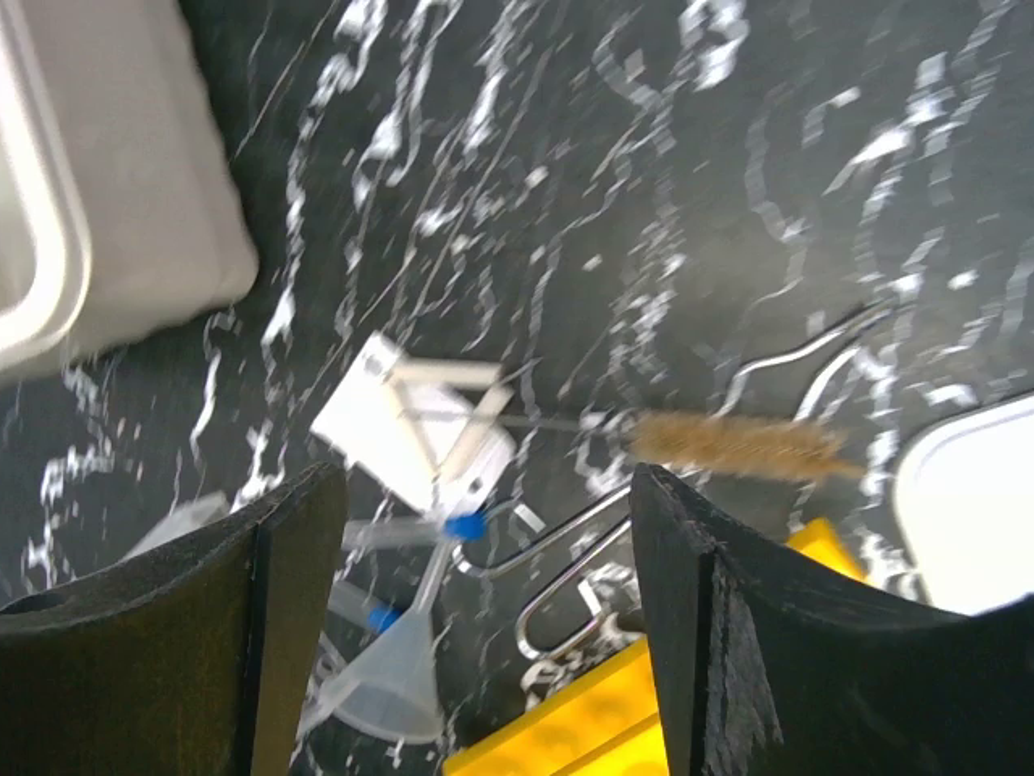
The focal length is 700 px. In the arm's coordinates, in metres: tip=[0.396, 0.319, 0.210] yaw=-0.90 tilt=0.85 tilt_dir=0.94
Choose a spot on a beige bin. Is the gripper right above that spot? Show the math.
Beige bin: pixel (41, 235)
Where the gripper would land: (618, 406)
Error right in the picture ≈ -0.168 m
Error up in the picture ≈ 0.067 m
Picture right, in the arm's axes = (cos(yaw), sin(yaw)) = (cos(-0.90), sin(-0.90)) = (0.622, -0.783)
Picture up, in the arm's axes = (-sin(yaw), cos(yaw)) = (0.783, 0.622)
Move = error right × picture right + error up × picture up = -0.168 × (0.622, -0.783) + 0.067 × (0.783, 0.622) = (-0.052, 0.173) m
New position = tip + move = (0.396, 0.319) + (-0.052, 0.173) = (0.344, 0.492) m
Distance to move = √((-0.052)² + 0.173²) = 0.181 m
Lined up (within 0.02 m)? 0.181 ≥ 0.02, so no
